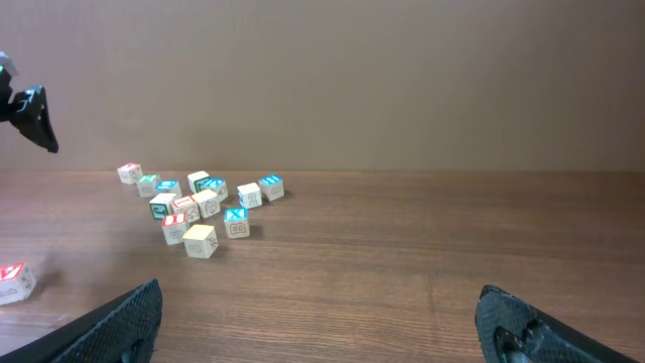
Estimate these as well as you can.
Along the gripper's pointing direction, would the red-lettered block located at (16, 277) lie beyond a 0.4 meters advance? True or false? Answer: false
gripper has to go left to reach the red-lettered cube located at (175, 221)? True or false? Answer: true
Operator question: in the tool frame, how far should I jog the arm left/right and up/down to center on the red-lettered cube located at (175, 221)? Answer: left 0.196 meters, down 0.161 meters
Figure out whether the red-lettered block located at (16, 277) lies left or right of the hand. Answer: left
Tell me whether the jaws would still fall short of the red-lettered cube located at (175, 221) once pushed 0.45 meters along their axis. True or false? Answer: false
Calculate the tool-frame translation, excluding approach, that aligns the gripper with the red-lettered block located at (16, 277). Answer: left 0.327 meters, down 0.169 meters
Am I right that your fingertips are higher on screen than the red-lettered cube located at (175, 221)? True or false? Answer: false
